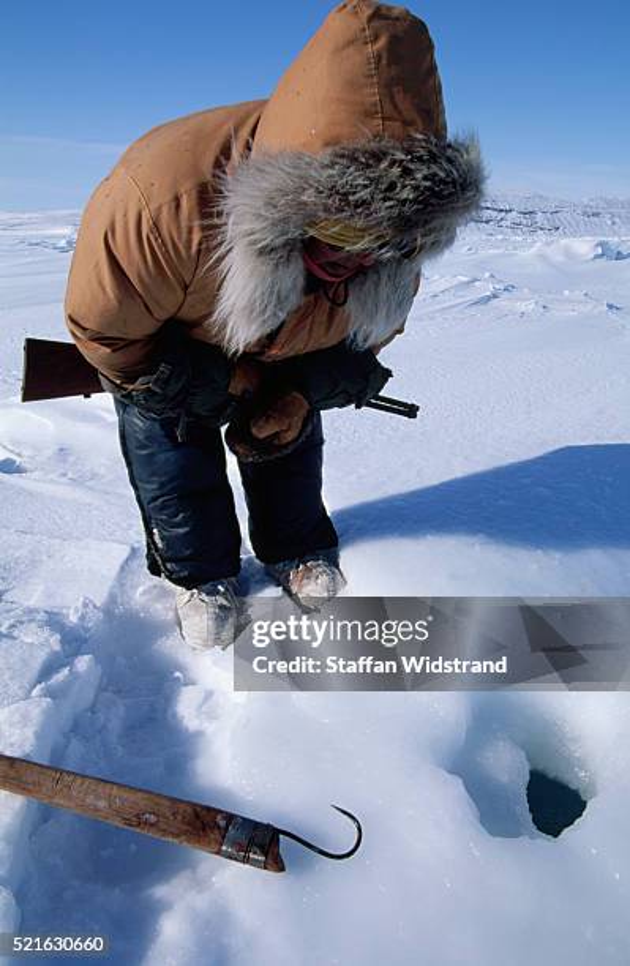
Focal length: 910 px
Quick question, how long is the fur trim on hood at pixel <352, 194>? 0.52 meters
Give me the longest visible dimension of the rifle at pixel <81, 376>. 1.02 meters
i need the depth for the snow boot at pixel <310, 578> 2.24 meters
